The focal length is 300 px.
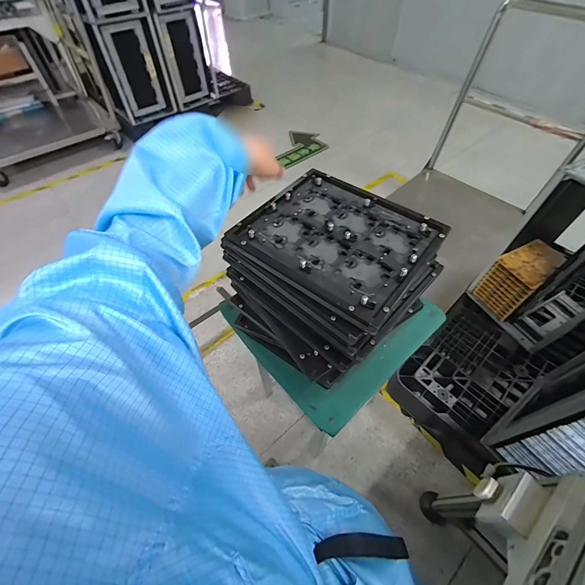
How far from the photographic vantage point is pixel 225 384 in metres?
1.148

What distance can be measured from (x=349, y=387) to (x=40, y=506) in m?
0.503

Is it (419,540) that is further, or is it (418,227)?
(419,540)

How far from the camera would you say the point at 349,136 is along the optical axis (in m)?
2.358

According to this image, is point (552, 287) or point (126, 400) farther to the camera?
point (552, 287)

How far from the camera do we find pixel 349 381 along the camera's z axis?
57.8 centimetres

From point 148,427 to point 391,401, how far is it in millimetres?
1054

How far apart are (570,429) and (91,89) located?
3.097m

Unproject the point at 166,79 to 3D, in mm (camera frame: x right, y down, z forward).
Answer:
(-846, -1424, 2023)

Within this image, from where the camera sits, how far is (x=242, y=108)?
238.0cm

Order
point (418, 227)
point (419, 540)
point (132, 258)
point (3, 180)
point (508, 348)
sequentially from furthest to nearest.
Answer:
point (3, 180), point (508, 348), point (419, 540), point (418, 227), point (132, 258)

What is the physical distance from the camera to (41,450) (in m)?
0.137

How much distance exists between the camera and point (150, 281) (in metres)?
0.269

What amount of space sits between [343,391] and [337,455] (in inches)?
22.38

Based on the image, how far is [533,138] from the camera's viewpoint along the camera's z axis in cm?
167.2

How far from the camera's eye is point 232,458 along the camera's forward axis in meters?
0.267

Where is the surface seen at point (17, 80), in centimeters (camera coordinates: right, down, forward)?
(-174.3, -134.7, 191.8)

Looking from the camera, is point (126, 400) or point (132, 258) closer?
point (126, 400)

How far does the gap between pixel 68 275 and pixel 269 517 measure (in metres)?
0.278

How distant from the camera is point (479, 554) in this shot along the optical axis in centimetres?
84.0

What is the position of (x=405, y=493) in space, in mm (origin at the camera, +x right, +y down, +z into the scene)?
(357, 633, 953)

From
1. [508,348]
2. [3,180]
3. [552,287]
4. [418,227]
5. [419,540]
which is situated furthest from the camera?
[3,180]

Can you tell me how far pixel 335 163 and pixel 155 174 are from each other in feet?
6.605
